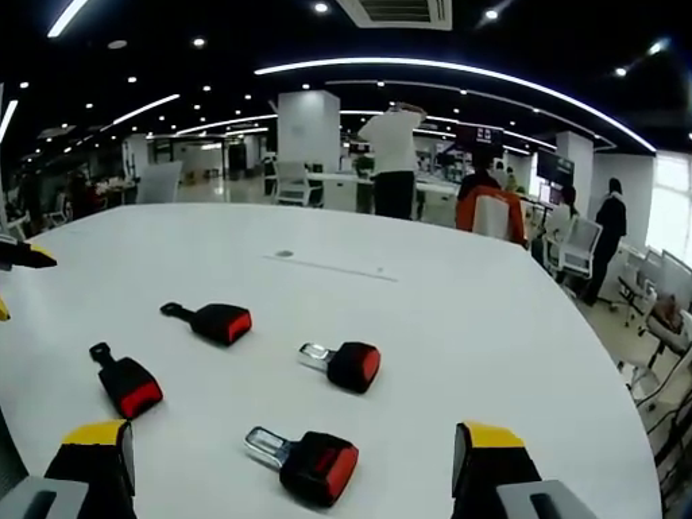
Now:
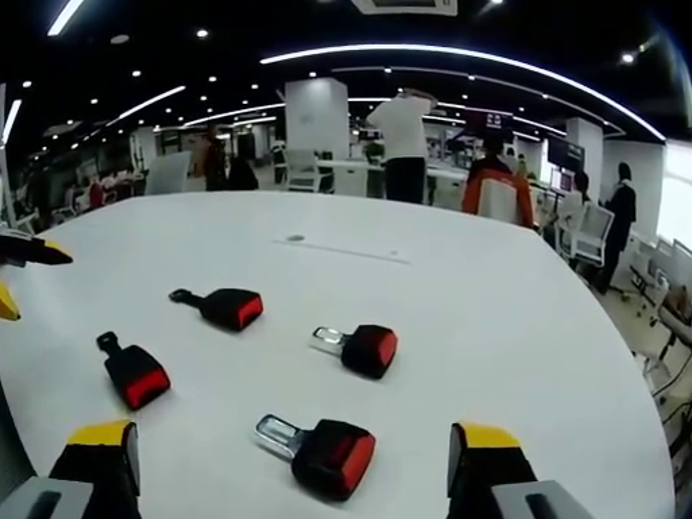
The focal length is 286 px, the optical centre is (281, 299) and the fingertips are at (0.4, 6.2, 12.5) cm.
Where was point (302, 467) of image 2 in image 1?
[290, 476]
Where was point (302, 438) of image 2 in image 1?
[289, 449]
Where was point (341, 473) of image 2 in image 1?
[326, 482]
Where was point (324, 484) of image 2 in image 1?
[310, 492]
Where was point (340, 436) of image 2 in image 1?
[325, 447]
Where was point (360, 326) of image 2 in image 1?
[345, 343]
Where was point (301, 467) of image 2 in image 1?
[288, 475]
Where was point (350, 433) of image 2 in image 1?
[333, 444]
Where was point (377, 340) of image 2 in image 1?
[361, 356]
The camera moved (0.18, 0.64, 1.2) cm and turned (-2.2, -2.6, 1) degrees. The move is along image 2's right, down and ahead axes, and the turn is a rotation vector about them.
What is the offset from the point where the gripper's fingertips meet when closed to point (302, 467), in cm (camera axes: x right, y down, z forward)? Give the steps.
Same point in image 1: (290, 476)
Lens distortion: too large to triangulate
Depth ≈ 17.1 cm
Right of the camera ≈ 1.5 cm
Down from the camera ≈ 11.5 cm
From the fingertips = (right, down, depth) - fingertips = (1.5, 11.5, 17.1) - (0.4, 6.2, 12.5) = (1.1, 5.3, 4.6) cm
Between the fingers? no
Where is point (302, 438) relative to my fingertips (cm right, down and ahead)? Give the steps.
Same point in image 1: (289, 449)
Lens distortion: too large to triangulate
Depth ≈ 19.8 cm
Right of the camera ≈ 1.6 cm
Down from the camera ≈ 10.6 cm
From the fingertips = (right, down, depth) - fingertips = (1.6, 10.6, 19.8) - (0.4, 6.2, 12.5) = (1.2, 4.4, 7.3) cm
Between the fingers? no
